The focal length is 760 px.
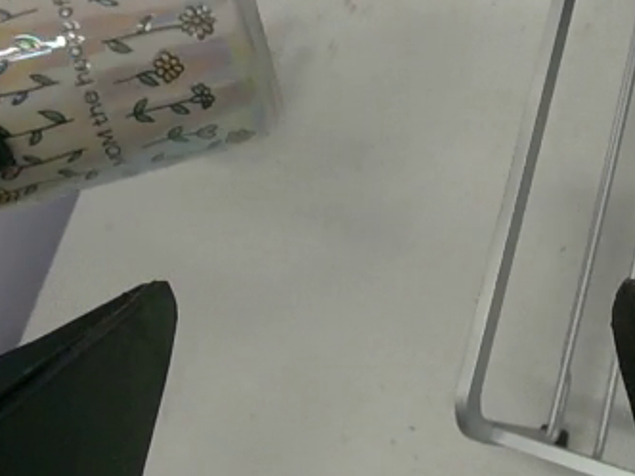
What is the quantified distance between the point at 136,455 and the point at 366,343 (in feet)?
1.144

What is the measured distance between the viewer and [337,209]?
1.728 feet

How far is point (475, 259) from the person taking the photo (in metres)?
0.437

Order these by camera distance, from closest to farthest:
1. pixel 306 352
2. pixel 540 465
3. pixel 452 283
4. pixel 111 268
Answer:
pixel 540 465 → pixel 452 283 → pixel 306 352 → pixel 111 268

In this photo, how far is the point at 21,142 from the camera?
24.8cm

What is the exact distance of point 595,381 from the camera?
14.43 inches

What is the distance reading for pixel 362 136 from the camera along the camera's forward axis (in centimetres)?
52.9

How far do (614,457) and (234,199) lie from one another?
359 mm

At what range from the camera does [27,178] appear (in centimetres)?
25.6

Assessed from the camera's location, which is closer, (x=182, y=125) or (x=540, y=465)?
(x=182, y=125)

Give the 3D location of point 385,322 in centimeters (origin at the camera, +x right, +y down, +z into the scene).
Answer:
(4.3, 5.2, 47.0)

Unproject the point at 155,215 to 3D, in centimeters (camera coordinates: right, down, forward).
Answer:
(-14.1, -2.1, 68.1)

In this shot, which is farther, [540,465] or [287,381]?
[287,381]

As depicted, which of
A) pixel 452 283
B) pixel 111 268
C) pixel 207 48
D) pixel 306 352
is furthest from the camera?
pixel 111 268

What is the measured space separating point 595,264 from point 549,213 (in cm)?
4.2

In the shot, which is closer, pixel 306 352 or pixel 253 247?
pixel 306 352

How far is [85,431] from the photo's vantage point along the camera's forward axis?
11.2cm

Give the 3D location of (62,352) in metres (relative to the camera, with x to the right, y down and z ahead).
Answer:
(-0.035, 0.016, 0.108)

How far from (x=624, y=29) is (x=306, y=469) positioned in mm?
327

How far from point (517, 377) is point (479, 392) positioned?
10.1 cm

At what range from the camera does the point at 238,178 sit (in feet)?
2.018

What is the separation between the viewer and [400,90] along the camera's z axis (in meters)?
0.516

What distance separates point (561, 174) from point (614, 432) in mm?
142
